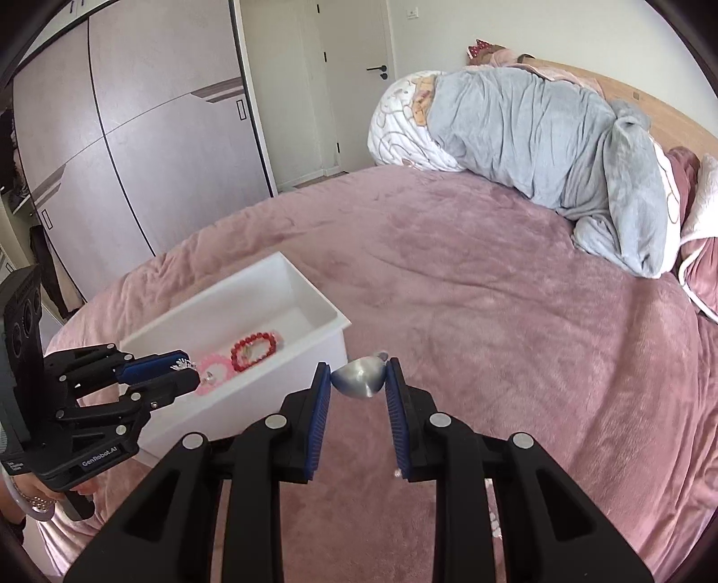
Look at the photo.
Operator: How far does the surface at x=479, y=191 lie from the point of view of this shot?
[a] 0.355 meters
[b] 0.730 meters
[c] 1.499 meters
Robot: b
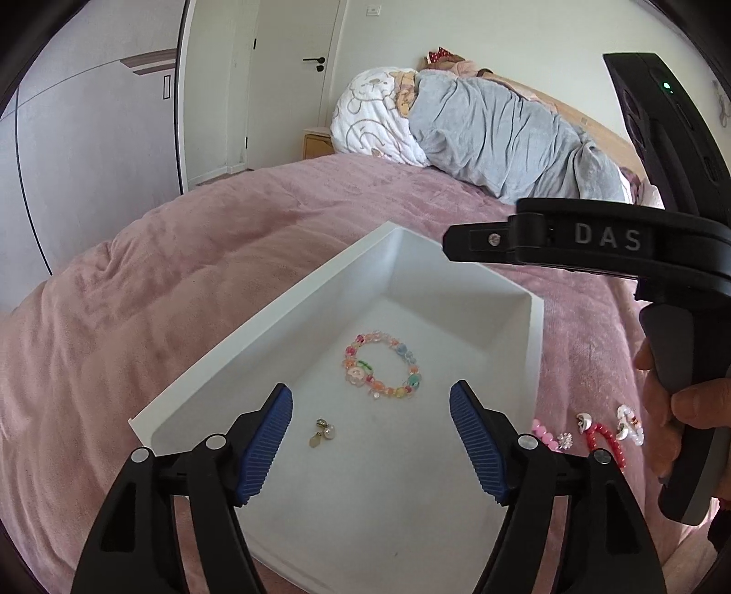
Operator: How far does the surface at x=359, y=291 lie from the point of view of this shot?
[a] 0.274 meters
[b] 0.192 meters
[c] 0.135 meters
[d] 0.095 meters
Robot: a
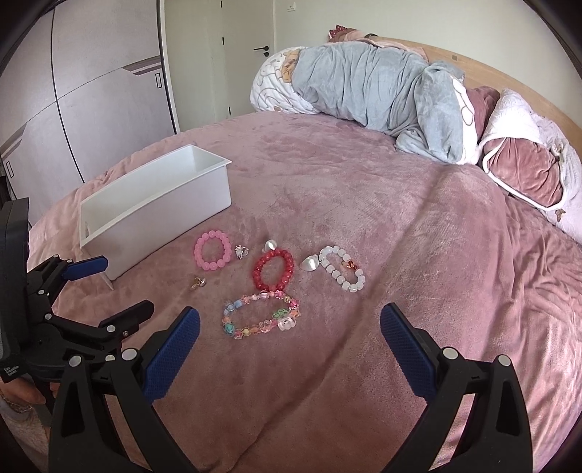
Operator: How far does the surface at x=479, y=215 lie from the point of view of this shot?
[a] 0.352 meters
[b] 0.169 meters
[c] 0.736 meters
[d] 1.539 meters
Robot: a
